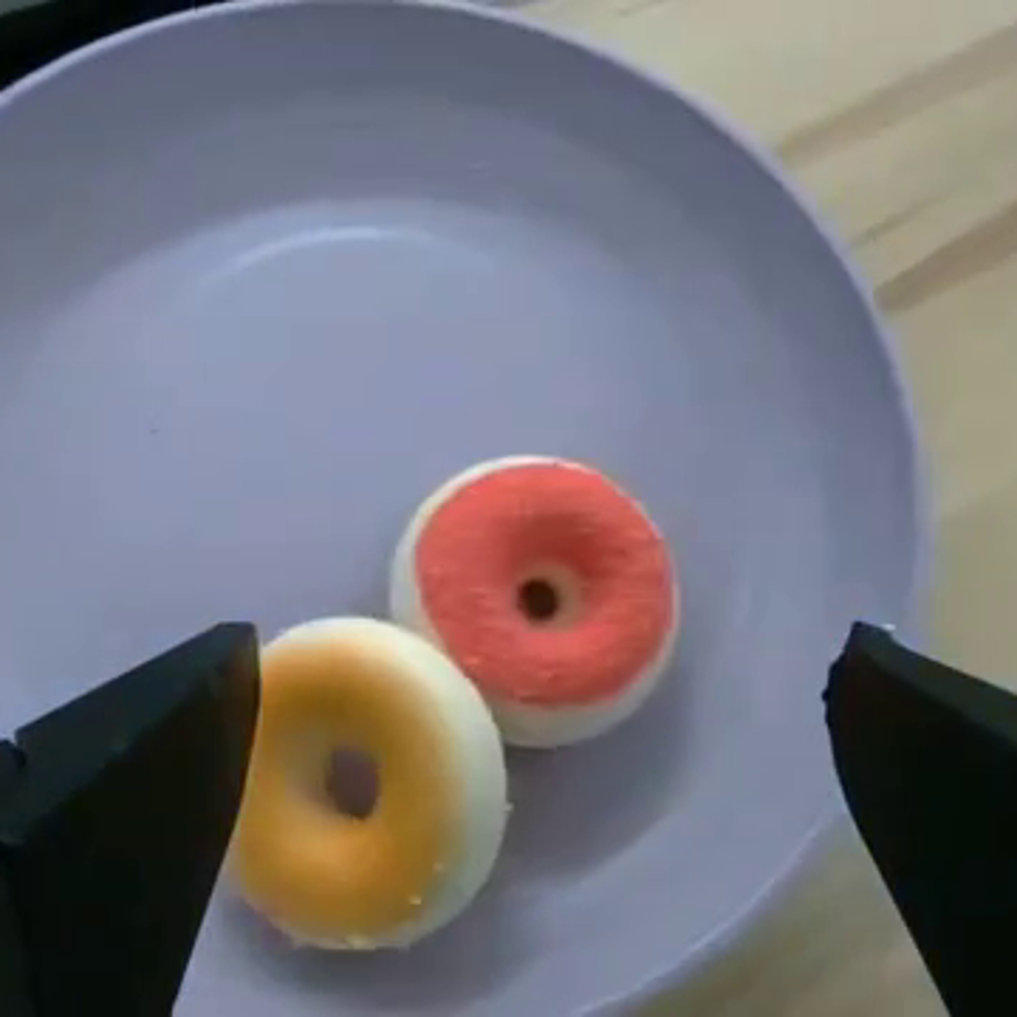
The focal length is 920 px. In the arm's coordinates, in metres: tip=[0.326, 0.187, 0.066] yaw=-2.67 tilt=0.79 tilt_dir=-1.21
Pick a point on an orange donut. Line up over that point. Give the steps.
Orange donut: pixel (363, 775)
Spot straight below the gripper: (509, 744)
Error right in the picture ≈ -0.023 m
Error up in the picture ≈ -0.005 m
Picture right, in the arm's axes = (cos(yaw), sin(yaw)) = (cos(-2.67), sin(-2.67)) = (-0.891, -0.454)
Picture up, in the arm's axes = (-sin(yaw), cos(yaw)) = (0.454, -0.891)
Move = error right × picture right + error up × picture up = -0.023 × (-0.891, -0.454) + (-0.005) × (0.454, -0.891) = (0.018, 0.015) m
New position = tip + move = (0.326, 0.187) + (0.018, 0.015) = (0.344, 0.202) m
Length of the move = √(0.018² + 0.015²) = 0.023 m
Lined up before the move (within 0.02 m)? 0.023 ≥ 0.02, so no
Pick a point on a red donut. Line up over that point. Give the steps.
Red donut: pixel (543, 589)
Spot straight below the gripper: (509, 744)
Error right in the picture ≈ 0.006 m
Error up in the picture ≈ 0.024 m
Picture right, in the arm's axes = (cos(yaw), sin(yaw)) = (cos(-2.67), sin(-2.67)) = (-0.891, -0.454)
Picture up, in the arm's axes = (-sin(yaw), cos(yaw)) = (0.454, -0.891)
Move = error right × picture right + error up × picture up = 0.006 × (-0.891, -0.454) + 0.024 × (0.454, -0.891) = (0.006, -0.024) m
New position = tip + move = (0.326, 0.187) + (0.006, -0.024) = (0.332, 0.163) m
Length of the move = √(0.006² + (-0.024)²) = 0.025 m
Lined up before the move (within 0.02 m)? 0.025 ≥ 0.02, so no
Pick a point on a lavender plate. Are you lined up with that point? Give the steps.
Lavender plate: pixel (131, 314)
Spot straight below the gripper: (509, 744)
Error right in the picture ≈ -0.074 m
Error up in the picture ≈ 0.085 m
Picture right, in the arm's axes = (cos(yaw), sin(yaw)) = (cos(-2.67), sin(-2.67)) = (-0.891, -0.454)
Picture up, in the arm's axes = (-sin(yaw), cos(yaw)) = (0.454, -0.891)
Move = error right × picture right + error up × picture up = -0.074 × (-0.891, -0.454) + 0.085 × (0.454, -0.891) = (0.105, -0.042) m
New position = tip + move = (0.326, 0.187) + (0.105, -0.042) = (0.431, 0.145) m
Length of the move = √(0.105² + (-0.042)²) = 0.113 m
Lined up (within 0.02 m)? 0.113 ≥ 0.02, so no
